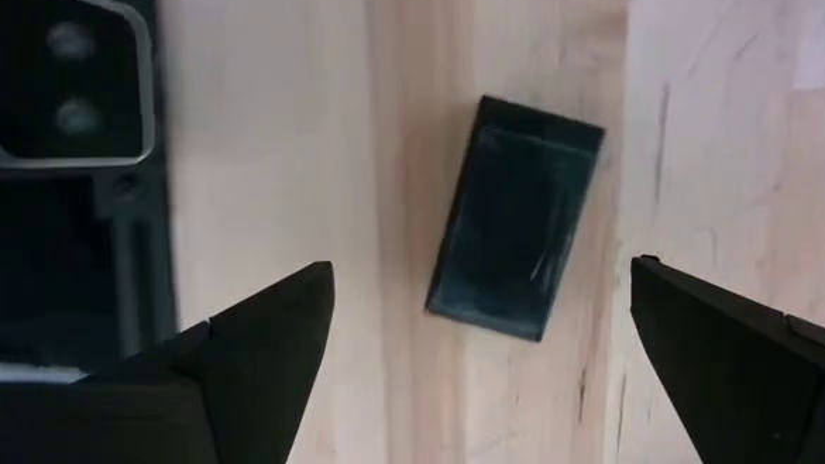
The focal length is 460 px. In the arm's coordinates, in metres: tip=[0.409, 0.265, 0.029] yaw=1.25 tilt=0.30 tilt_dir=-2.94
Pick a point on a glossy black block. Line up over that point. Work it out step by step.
Glossy black block: at (515, 217)
Spot straight below the gripper: (496, 269)
Offset right in the picture ≈ 0.005 m
Offset up in the picture ≈ 0.014 m
Picture right, in the arm's axes = (cos(yaw), sin(yaw)) = (cos(1.25), sin(1.25)) = (0.315, 0.949)
Picture up, in the arm's axes = (-sin(yaw), cos(yaw)) = (-0.949, 0.315)
Move = offset right × picture right + offset up × picture up = 0.005 × (0.315, 0.949) + 0.014 × (-0.949, 0.315) = (-0.012, 0.009) m
Goal = tip + move = (0.409, 0.265) + (-0.012, 0.009) = (0.397, 0.274) m
Length of the move = √((-0.012)² + 0.009²) = 0.015 m
Lined up to begin with (within 0.02 m)? 0.015 < 0.02, so yes
